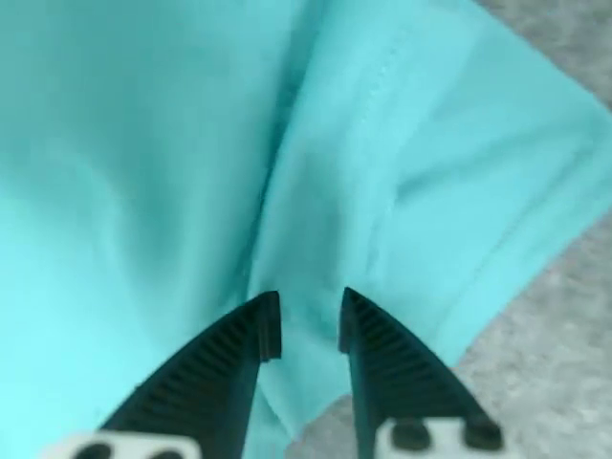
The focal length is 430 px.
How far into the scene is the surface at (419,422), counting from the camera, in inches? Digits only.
3.1
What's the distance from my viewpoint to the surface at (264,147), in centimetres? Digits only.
12.1
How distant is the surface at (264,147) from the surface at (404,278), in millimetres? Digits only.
58
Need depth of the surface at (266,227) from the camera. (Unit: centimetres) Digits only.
12.6
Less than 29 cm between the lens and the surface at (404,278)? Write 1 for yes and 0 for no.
1
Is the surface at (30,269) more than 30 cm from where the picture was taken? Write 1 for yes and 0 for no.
0
